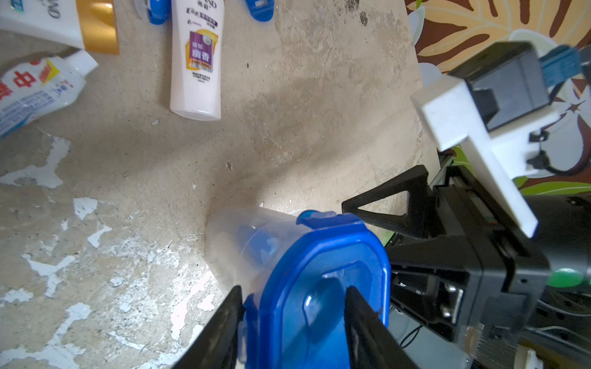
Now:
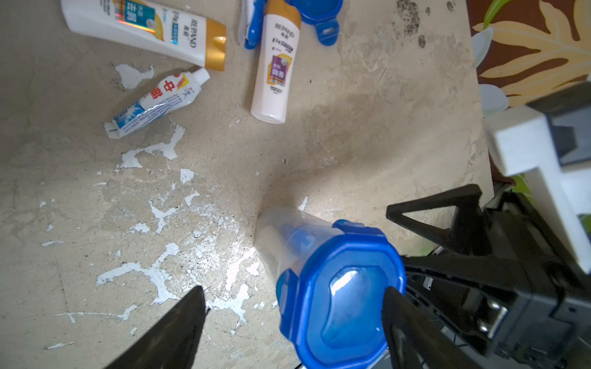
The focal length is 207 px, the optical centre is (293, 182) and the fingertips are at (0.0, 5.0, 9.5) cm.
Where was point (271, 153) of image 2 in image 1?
[209, 159]
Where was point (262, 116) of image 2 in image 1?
[187, 113]
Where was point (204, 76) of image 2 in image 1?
[87, 62]
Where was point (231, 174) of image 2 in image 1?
[157, 194]
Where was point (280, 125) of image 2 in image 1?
[215, 122]
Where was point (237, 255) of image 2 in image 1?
[182, 293]
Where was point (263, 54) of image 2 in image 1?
[176, 30]
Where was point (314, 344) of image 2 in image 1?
out of view
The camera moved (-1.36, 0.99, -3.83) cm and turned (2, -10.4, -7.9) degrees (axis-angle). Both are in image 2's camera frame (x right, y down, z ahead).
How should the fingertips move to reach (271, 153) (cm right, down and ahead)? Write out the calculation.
Match in image 1: (209, 159)
Lens distortion: small
Without the rotation = (209, 159) rotated by (-2, 10.4, 7.9) degrees = (253, 159)
Shift in x = 253 − 271 = -18 px
Pixels from centre = 253 − 293 = -40 px
Depth = (focal length × move right − pixels from centre × move ahead) / shift = (207 × (-1.36) − (-40) × (-3.83)) / (-18) = (-281.52 − 153.2) / (-18) = -434.72 / (-18) = 24.2 cm
Right of the camera ≈ -2.7 cm
Down from the camera ≈ -3.1 cm
Offset = (right, down, depth) − fingertips = (-2.7, -3.1, 24.2) − (0.0, 5.0, 9.5) = (-2.7, -8.1, 14.7) cm
If I closed now, would that point be between the fingertips? no
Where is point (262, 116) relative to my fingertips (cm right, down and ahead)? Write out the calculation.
Match in image 1: (187, 113)
Lens distortion: small
Without the rotation = (187, 113) rotated by (-2, 10.4, 7.9) degrees = (241, 115)
Shift in x = 241 − 262 = -21 px
Pixels from centre = 241 − 293 = -52 px
Depth = (focal length × move right − pixels from centre × move ahead) / shift = (207 × (-1.36) − (-52) × (-3.83)) / (-21) = (-281.52 − 199.16) / (-21) = -480.68 / (-21) = 22.9 cm
Right of the camera ≈ -3.5 cm
Down from the camera ≈ -6.8 cm
Offset = (right, down, depth) − fingertips = (-3.5, -6.8, 22.9) − (0.0, 5.0, 9.5) = (-3.5, -11.8, 13.4) cm
If I closed now, would that point be between the fingertips? no
